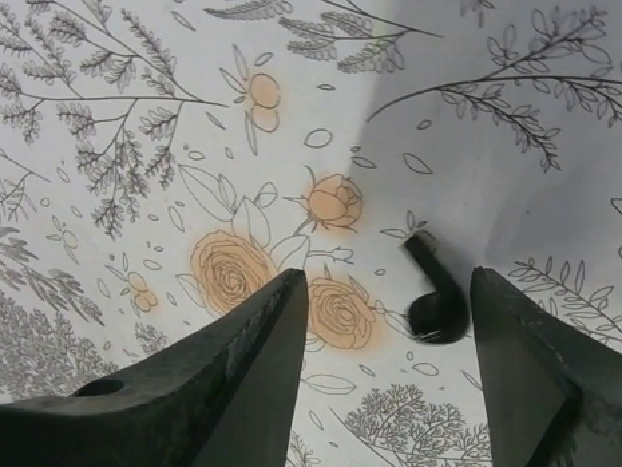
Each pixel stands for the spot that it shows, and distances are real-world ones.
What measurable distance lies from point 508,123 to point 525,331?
2.41 inches

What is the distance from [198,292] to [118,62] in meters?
0.09

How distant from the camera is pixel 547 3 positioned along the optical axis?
121 millimetres

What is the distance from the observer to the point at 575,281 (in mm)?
143

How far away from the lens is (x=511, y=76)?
0.431ft

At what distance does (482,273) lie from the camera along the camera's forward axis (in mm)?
140

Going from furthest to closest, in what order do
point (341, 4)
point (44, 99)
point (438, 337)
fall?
point (44, 99), point (438, 337), point (341, 4)

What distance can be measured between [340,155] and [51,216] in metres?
0.14

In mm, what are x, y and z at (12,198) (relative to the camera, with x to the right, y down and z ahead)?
(-125, -15, 263)

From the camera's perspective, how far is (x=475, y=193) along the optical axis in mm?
148

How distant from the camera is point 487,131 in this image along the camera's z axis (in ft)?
0.46

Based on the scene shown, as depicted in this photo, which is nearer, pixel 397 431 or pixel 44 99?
pixel 397 431

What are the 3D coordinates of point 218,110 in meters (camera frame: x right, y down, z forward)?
(-0.028, -0.038, 0.184)

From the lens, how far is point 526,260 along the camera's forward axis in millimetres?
148

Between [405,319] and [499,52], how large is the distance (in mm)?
85

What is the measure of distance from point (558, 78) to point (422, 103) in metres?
0.04

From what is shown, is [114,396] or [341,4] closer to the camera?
[114,396]

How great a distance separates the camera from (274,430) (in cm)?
11.7

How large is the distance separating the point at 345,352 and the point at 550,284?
0.08 metres

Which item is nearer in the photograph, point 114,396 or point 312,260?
point 114,396

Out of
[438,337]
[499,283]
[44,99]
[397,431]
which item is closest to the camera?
[499,283]

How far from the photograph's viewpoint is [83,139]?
223 millimetres

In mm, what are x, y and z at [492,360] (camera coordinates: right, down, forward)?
(39, 27, 120)
